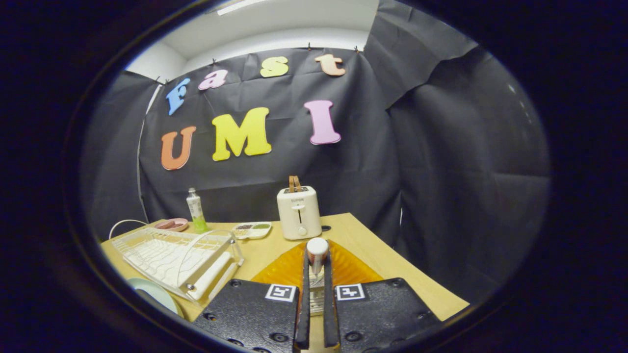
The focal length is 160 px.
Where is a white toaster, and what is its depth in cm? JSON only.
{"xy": [298, 212], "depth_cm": 43.2}
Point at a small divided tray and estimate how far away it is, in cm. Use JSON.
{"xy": [251, 229], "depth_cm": 52.9}
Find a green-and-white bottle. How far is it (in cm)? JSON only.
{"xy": [196, 211], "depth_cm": 48.4}
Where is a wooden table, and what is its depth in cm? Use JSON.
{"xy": [387, 264], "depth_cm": 24.5}
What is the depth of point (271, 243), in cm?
42.7
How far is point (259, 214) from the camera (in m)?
0.752
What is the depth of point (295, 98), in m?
0.779
